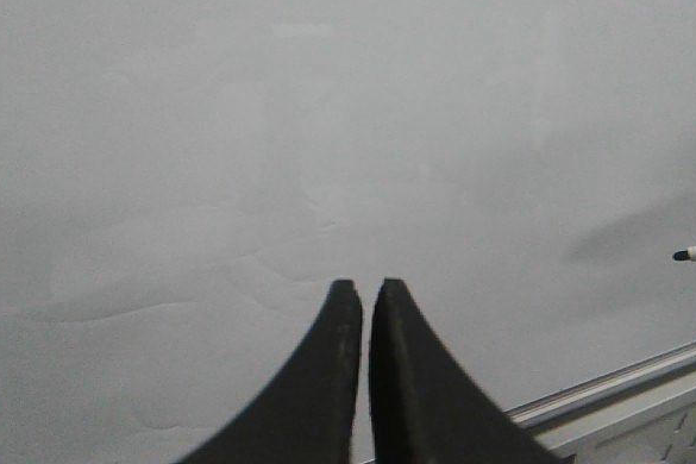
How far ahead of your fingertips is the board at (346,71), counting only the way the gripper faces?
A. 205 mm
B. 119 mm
B
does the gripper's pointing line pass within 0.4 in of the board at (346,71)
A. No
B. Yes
A
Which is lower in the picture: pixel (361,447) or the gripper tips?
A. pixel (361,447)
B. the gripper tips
A
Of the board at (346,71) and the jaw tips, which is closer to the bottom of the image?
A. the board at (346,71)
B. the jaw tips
B
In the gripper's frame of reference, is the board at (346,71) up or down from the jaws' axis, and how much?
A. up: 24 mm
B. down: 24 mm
A
